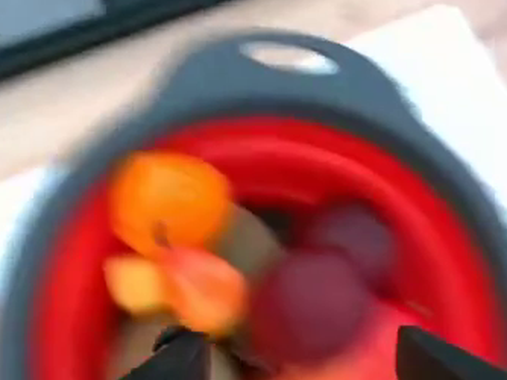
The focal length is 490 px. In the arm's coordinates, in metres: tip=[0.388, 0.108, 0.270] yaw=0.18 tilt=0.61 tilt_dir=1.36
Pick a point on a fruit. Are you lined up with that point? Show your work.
Fruit: pixel (267, 289)
Going straight down, the gripper lands at: (225, 352)
Offset right in the image ≈ 0.011 m
Offset up in the image ≈ 0.021 m
Image right, in the arm's axes = (cos(yaw), sin(yaw)) = (cos(0.18), sin(0.18)) = (0.984, 0.179)
Image up, in the arm's axes = (-sin(yaw), cos(yaw)) = (-0.179, 0.984)
Move = offset right * image right + offset up * image up = 0.011 * (0.984, 0.179) + 0.021 * (-0.179, 0.984) = (0.007, 0.023) m
Target = tip + move = (0.388, 0.108) + (0.007, 0.023) = (0.395, 0.131) m
Distance to move = sqrt(0.007^2 + 0.023^2) = 0.024 m
Lined up (within 0.02 m)? 0.024 >= 0.02, so no
